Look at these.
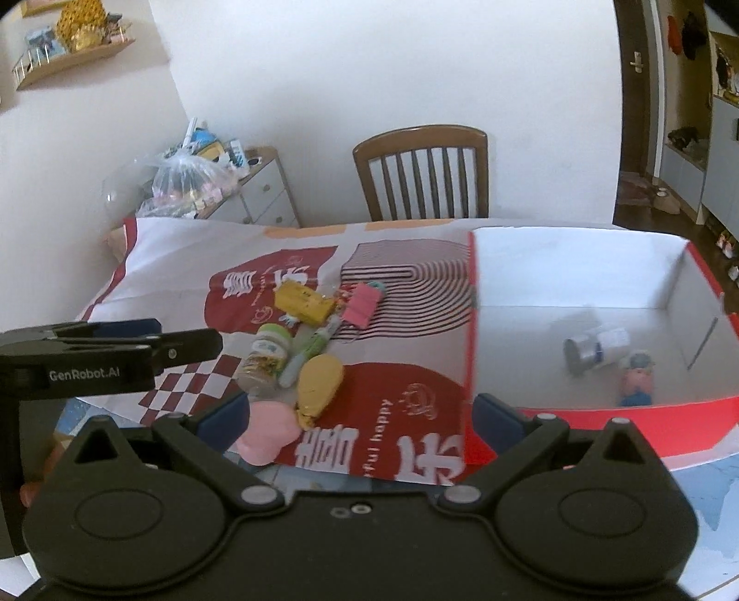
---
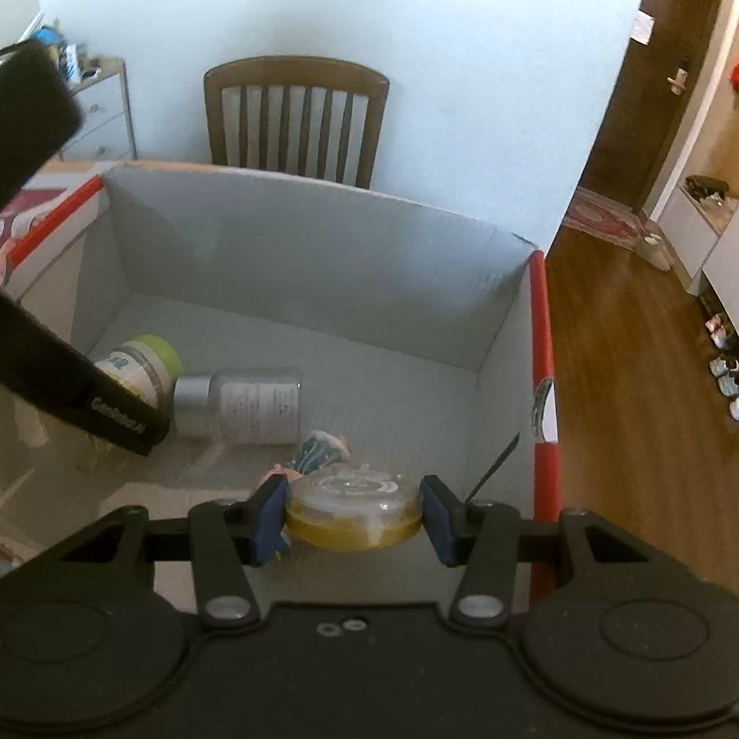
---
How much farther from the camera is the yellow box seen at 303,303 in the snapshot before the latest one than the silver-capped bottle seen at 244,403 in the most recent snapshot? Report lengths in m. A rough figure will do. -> 0.22 m
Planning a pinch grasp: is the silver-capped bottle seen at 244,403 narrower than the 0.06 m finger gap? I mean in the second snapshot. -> yes
